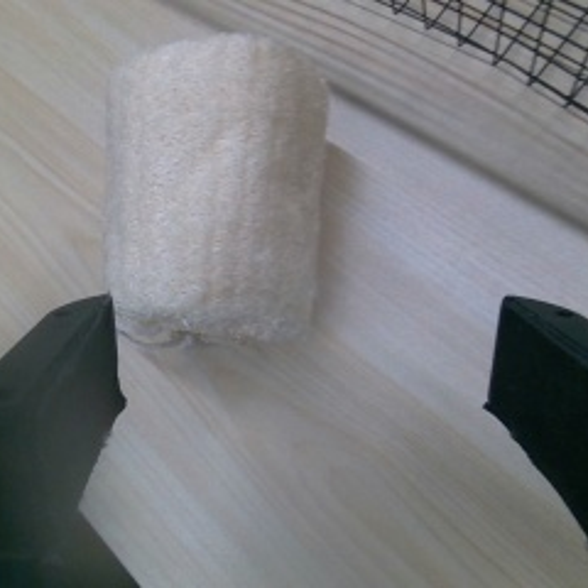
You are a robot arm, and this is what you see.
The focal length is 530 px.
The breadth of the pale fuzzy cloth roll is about 6.0 cm.
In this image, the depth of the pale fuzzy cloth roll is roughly 13.5 cm.
